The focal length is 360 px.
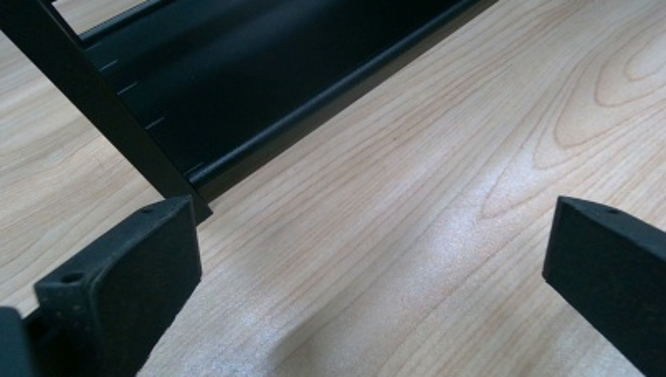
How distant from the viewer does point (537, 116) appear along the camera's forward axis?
0.184m

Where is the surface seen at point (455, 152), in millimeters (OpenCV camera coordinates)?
(61, -18, 178)

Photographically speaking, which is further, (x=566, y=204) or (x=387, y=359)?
(x=387, y=359)

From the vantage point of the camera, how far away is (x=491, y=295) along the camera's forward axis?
133 millimetres

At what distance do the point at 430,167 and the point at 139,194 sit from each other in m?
0.159

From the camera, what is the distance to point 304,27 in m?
0.265

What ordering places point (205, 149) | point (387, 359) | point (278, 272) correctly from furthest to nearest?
point (205, 149)
point (278, 272)
point (387, 359)

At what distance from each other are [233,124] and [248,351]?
12.4 centimetres

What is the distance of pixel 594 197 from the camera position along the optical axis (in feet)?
0.494

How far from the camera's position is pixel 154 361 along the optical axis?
140 mm

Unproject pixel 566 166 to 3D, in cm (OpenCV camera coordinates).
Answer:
(10.6, -1.0, 16.2)

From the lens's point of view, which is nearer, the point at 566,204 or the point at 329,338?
the point at 566,204

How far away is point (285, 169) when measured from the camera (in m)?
0.192

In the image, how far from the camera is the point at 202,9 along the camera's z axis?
1.058ft

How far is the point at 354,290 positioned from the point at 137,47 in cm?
27.8

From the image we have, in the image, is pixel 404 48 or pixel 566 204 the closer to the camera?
pixel 566 204

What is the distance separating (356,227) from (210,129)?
0.349ft

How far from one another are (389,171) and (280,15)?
0.180 m

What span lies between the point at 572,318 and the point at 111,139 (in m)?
0.178

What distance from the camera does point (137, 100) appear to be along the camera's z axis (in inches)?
9.64

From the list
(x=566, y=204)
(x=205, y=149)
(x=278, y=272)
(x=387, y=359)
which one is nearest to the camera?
(x=566, y=204)

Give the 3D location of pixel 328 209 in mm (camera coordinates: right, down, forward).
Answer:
(-2, 10, 171)

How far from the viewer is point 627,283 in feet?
0.226
